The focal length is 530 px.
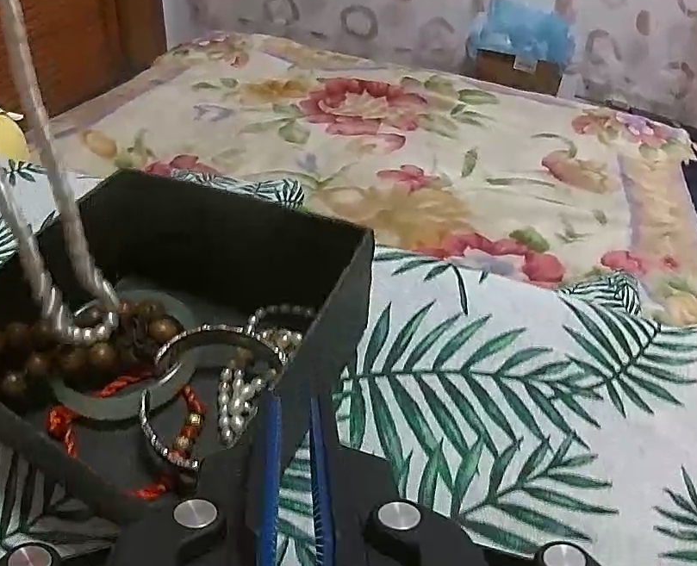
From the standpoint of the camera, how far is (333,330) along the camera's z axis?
184 mm

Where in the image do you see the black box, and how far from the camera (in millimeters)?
(202, 233), 230 millimeters

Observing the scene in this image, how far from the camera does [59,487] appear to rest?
170 millimetres

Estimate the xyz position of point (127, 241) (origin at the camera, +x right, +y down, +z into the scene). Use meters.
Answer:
(-0.107, -0.020, 0.243)

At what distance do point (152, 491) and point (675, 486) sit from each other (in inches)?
8.08

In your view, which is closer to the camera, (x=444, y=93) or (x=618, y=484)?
(x=618, y=484)

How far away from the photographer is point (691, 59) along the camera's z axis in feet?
5.001

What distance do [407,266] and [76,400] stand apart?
6.53 inches

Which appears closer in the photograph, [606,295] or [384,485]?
[384,485]

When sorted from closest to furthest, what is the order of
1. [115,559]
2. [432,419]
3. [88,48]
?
[115,559] → [432,419] → [88,48]

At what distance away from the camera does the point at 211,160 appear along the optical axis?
898mm

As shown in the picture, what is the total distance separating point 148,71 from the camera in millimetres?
1161

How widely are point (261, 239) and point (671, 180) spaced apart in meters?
1.040

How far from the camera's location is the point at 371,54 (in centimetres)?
197.1

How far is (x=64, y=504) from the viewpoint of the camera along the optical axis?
0.166 metres

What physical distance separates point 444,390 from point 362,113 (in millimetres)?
950

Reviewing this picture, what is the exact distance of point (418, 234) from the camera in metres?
0.751

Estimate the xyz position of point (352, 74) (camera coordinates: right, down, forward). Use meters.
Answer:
(0.018, -0.509, 1.232)
